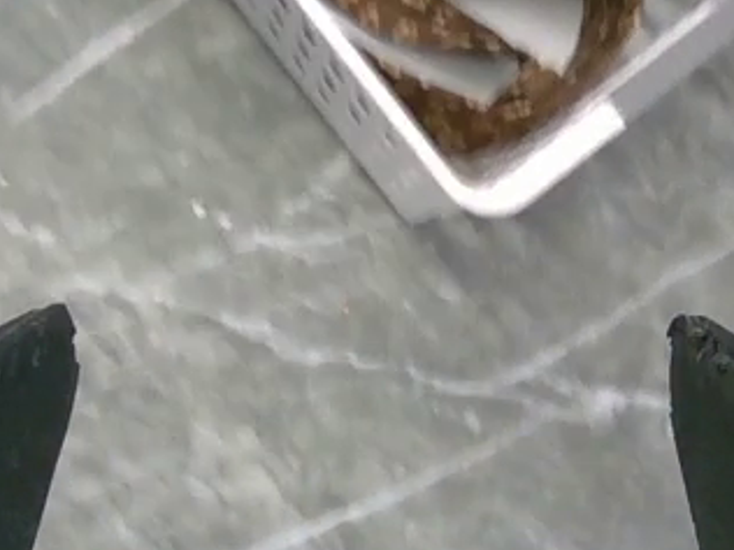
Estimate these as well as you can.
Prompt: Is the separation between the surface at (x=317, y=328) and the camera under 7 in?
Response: No

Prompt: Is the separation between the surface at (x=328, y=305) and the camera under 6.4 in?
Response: No

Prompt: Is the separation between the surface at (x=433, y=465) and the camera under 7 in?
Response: No

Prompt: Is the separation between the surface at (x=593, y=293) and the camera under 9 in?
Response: No

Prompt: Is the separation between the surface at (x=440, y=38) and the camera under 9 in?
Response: No

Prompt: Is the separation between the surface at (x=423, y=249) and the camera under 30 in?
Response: Yes

